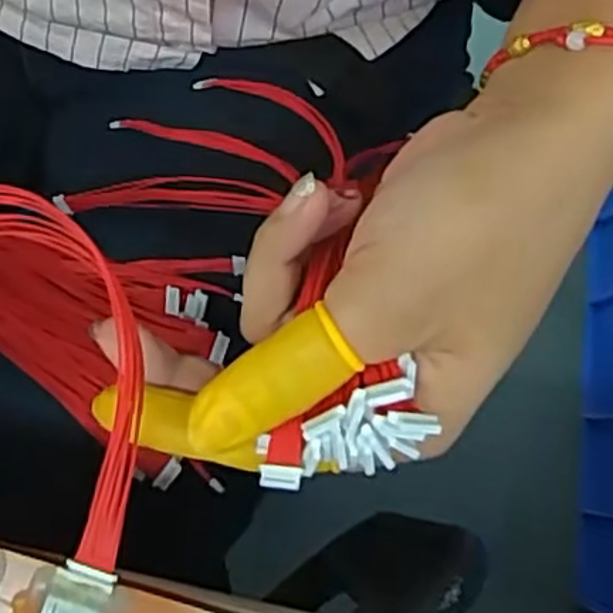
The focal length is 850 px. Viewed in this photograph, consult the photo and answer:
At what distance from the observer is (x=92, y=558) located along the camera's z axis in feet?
0.731

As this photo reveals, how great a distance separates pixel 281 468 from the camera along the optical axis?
0.781 ft

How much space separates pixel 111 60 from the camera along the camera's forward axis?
36.4 centimetres

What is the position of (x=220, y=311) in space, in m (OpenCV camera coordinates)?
(-0.035, 0.001, 0.346)

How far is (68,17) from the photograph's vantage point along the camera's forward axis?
1.083 ft

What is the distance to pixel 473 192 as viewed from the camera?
0.732 ft

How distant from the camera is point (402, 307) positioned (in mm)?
219

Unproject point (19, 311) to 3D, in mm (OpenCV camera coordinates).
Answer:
(-116, 2, 335)

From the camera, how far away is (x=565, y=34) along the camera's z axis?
0.258 meters

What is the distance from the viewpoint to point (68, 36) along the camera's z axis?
13.99 inches

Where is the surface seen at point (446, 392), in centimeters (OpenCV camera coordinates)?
(3.4, 2.0, 23.3)

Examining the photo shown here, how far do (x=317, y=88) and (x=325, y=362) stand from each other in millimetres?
182

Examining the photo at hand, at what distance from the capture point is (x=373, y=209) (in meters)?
0.231
